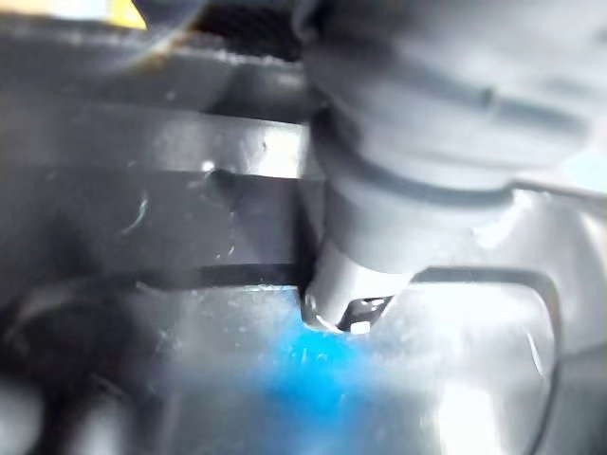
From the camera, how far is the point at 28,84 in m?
0.083

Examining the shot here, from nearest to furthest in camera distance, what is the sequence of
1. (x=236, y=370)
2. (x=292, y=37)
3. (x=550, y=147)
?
(x=550, y=147), (x=292, y=37), (x=236, y=370)

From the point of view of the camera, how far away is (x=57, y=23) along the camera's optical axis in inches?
3.18

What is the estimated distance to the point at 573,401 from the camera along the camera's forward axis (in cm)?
16.1

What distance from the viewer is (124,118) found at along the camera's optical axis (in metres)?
0.092

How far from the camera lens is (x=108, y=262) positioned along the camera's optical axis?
0.258 ft

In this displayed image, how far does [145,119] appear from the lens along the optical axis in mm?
91

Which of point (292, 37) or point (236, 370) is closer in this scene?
point (292, 37)

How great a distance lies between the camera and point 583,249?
0.542 feet

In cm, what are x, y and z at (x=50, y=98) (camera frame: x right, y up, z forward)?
(-8.0, 4.2, 8.8)

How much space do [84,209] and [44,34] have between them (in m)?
0.051

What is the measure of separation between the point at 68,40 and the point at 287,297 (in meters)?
0.104

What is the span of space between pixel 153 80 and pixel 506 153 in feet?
0.353

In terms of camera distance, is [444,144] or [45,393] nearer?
[444,144]

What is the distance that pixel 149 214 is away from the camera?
0.079 meters

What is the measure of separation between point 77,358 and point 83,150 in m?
0.058

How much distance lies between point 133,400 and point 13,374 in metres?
0.028

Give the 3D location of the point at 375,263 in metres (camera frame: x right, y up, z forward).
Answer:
(0.014, -0.006, 0.063)

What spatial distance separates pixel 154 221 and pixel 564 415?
22.8 cm

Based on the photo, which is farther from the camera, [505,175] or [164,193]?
[164,193]

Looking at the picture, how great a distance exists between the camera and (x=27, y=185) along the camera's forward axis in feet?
0.231

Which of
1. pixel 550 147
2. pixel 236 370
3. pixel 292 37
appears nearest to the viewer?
pixel 550 147

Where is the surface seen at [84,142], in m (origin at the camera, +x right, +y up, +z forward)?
(-0.067, 0.027, 0.085)
